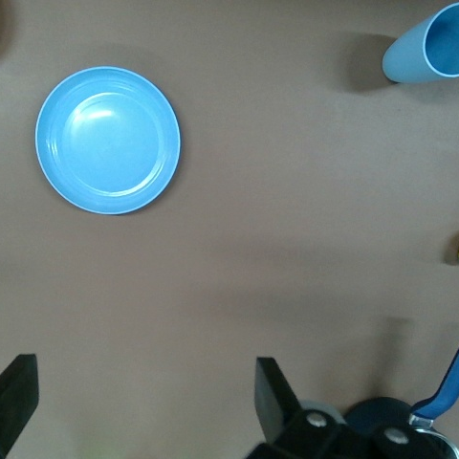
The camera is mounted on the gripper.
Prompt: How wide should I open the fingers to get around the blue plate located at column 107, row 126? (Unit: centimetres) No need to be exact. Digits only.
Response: 20

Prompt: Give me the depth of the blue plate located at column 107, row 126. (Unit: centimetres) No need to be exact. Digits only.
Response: 52

